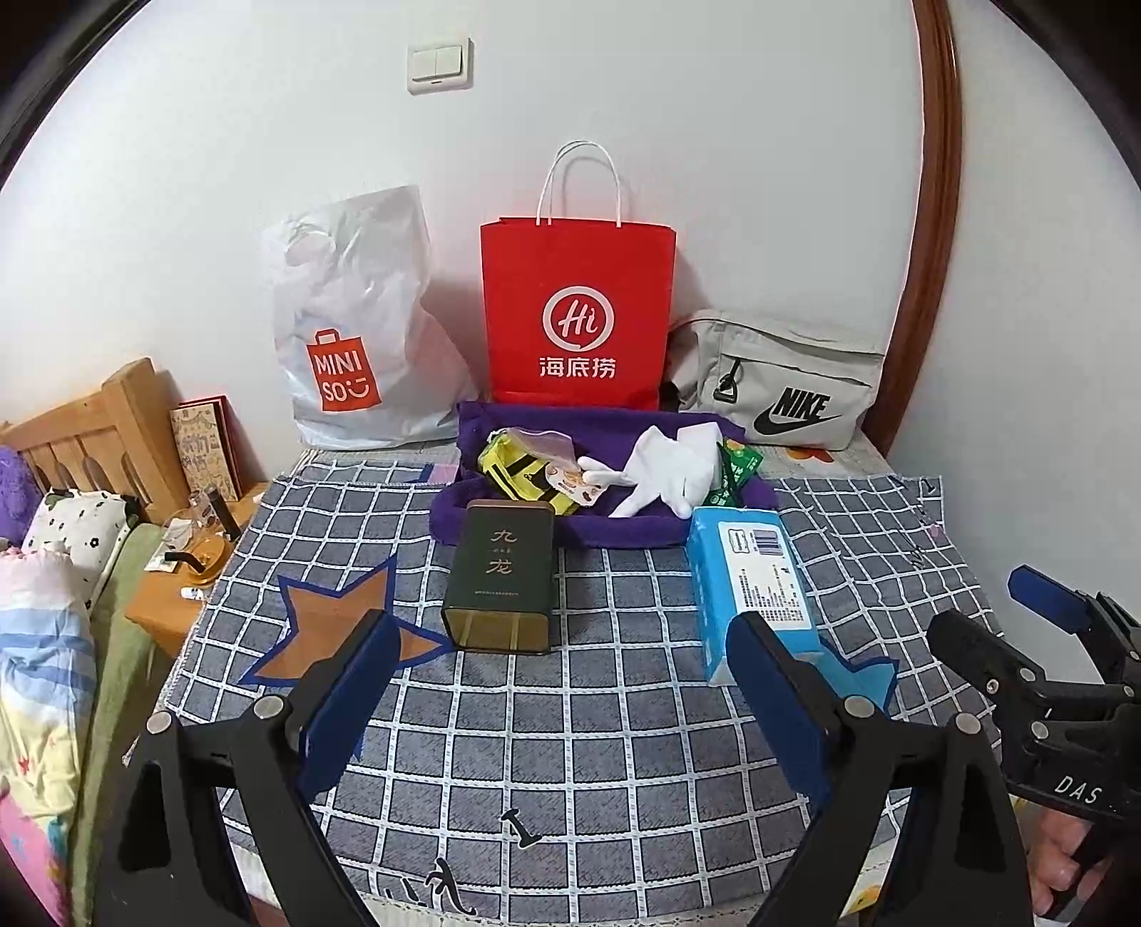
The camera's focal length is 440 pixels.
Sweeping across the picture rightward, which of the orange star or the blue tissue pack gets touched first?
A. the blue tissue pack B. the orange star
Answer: B.
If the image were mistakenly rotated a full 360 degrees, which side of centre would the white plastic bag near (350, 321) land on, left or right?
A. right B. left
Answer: B.
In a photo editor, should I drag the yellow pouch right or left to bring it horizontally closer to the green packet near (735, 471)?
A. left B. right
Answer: B.
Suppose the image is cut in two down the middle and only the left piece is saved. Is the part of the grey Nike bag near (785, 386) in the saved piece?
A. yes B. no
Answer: B.
